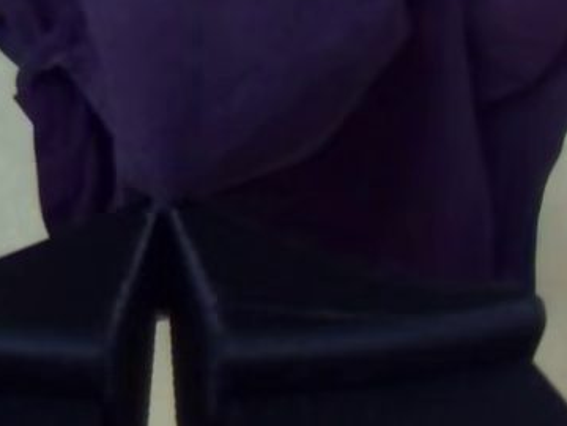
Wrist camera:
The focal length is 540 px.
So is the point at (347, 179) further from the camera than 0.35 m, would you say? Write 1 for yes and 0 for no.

0

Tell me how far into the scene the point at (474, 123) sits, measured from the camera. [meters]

0.20 m

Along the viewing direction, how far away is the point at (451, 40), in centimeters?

19 cm

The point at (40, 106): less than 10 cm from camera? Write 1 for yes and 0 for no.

0

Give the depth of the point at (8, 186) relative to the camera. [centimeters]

25 cm

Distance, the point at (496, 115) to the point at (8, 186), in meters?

0.23 m

